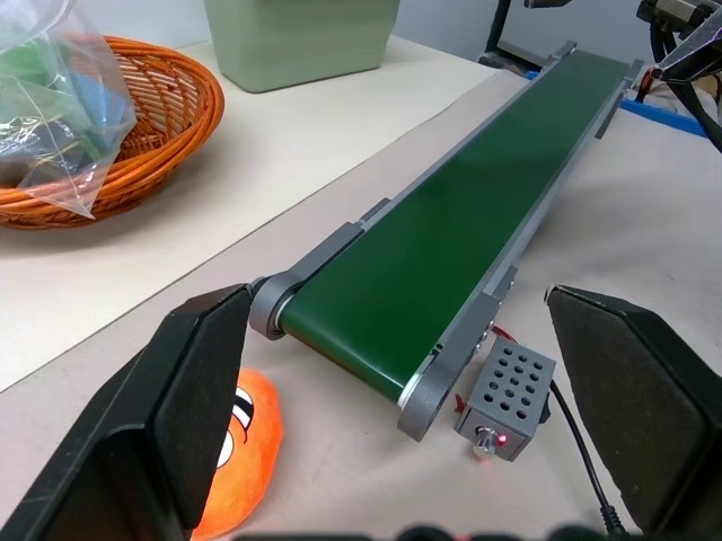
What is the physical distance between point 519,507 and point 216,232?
294mm

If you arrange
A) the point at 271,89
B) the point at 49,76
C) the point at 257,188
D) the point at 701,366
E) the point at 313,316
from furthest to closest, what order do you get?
the point at 271,89 > the point at 257,188 > the point at 49,76 > the point at 313,316 > the point at 701,366

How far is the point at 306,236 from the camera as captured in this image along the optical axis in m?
0.38

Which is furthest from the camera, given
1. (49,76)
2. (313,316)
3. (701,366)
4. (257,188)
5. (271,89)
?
(271,89)

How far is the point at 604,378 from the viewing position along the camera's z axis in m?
0.08

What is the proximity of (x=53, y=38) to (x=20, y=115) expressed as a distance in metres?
0.06

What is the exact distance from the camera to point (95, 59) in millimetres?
327

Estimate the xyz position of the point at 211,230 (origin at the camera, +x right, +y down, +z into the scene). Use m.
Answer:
(-0.126, -0.035, 0.374)

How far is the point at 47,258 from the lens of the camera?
13.06 inches

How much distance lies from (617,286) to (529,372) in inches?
6.44

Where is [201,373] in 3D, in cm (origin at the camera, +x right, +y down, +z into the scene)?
(-2.6, 1.6, 7.1)

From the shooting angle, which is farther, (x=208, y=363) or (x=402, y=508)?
(x=402, y=508)

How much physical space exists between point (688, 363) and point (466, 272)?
0.19 meters

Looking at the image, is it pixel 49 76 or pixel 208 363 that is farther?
pixel 49 76

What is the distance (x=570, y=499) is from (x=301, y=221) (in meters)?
0.28

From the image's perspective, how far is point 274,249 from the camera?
0.36 meters

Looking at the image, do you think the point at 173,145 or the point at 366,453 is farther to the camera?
the point at 173,145

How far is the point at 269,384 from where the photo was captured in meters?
0.25

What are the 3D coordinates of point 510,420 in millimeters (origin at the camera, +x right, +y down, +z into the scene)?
(81, 81, 240)

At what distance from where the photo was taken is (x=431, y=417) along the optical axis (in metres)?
0.20

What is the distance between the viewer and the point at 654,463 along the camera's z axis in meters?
0.07

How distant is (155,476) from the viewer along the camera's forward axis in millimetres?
61

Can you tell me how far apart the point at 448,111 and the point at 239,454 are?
0.53m
